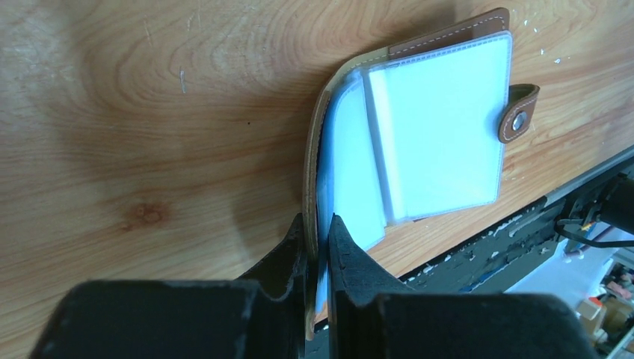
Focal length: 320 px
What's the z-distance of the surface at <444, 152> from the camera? Close to 0.159 m.
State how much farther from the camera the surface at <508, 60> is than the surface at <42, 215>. Estimated 0.036 m.
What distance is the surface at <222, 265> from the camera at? Roughly 0.149 m.
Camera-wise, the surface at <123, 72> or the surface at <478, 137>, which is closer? The surface at <123, 72> is closer.
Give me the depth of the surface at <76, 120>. 0.096 m or so.
